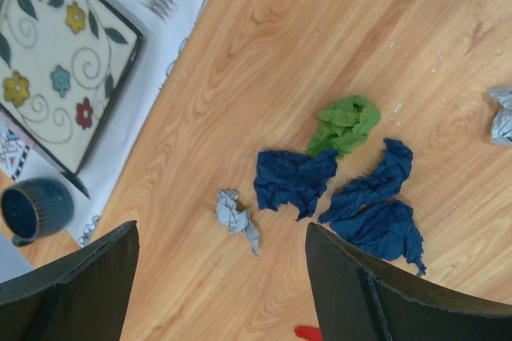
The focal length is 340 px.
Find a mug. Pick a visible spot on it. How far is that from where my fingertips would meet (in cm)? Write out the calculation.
Where the fingertips would meet: at (221, 228), depth ≈ 14.9 cm
Mug: at (36, 208), depth ≈ 43.2 cm
Forward = object depth - fingertip depth = 43.2 - 14.9 = 28.3 cm
Right of the fingertips ≈ -24.2 cm
Down from the fingertips ≈ 0.8 cm
Straight-line distance = √(forward² + right² + down²) = √(28.3² + (-24.2)² + 0.8²) = 37.2 cm
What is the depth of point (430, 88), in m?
0.280
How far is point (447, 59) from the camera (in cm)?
27.1
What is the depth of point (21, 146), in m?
0.506
